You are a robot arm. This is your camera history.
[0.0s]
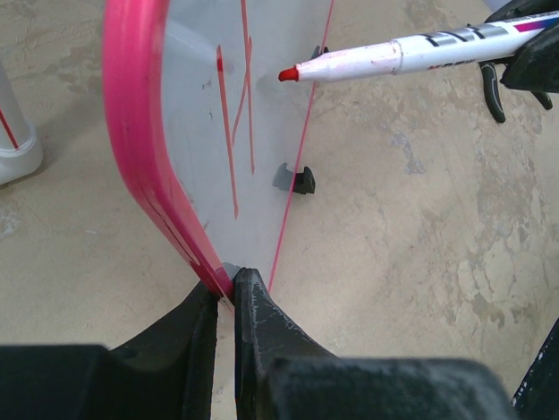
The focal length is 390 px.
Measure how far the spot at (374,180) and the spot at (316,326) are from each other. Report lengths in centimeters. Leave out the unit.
17.3
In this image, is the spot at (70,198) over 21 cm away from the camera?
yes
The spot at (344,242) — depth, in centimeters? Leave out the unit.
38.6
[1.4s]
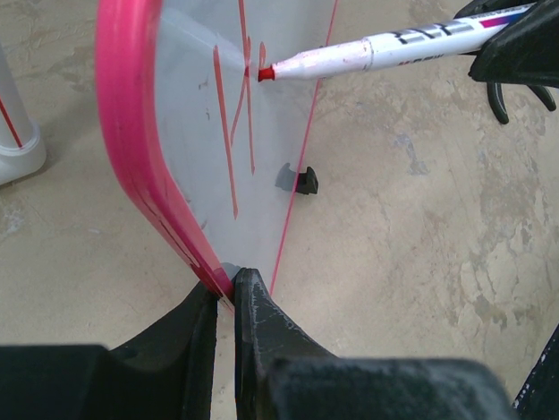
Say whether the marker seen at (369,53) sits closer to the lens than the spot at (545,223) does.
yes
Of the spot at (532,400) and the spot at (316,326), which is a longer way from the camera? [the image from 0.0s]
spot at (532,400)
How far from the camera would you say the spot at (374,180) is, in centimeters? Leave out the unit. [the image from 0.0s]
42.6
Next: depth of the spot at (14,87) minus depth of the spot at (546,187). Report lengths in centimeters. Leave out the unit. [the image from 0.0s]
-23.9
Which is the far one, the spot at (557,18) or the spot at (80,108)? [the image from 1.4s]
spot at (80,108)
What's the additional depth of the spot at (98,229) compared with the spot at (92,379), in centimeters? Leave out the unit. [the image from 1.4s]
26.4
